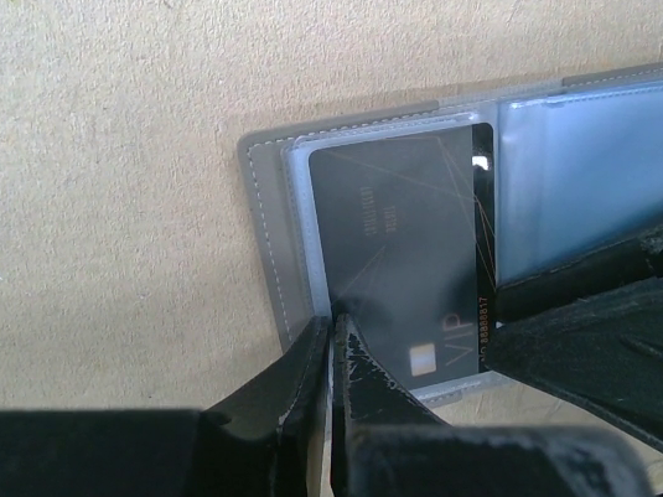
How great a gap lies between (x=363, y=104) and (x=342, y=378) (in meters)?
0.083

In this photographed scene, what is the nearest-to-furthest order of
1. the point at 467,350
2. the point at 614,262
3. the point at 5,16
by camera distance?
the point at 5,16
the point at 614,262
the point at 467,350

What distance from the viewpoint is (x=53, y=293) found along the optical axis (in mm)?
139

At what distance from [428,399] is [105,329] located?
0.107 m

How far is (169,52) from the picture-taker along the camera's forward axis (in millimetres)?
129

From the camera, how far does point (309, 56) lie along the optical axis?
0.445 feet

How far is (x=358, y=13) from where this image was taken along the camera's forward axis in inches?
5.32

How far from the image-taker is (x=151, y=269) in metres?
0.142

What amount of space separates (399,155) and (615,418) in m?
0.092

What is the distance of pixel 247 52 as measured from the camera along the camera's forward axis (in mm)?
133

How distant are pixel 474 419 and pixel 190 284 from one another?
4.50 inches

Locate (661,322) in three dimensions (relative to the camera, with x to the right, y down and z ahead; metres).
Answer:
(0.082, 0.018, 0.114)

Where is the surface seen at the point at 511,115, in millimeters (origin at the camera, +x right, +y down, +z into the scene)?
(54, -40, 141)

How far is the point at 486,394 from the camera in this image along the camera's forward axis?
17.6cm

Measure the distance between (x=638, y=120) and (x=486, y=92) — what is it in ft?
0.157

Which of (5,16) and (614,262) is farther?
(614,262)

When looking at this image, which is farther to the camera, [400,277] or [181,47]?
[400,277]

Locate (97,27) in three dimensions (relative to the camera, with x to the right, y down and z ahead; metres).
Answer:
(-0.060, -0.056, 0.125)

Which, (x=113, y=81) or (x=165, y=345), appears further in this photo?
(x=165, y=345)

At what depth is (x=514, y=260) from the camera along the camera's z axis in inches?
6.07

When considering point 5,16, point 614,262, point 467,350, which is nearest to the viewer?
point 5,16

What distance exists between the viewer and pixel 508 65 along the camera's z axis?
0.482 ft
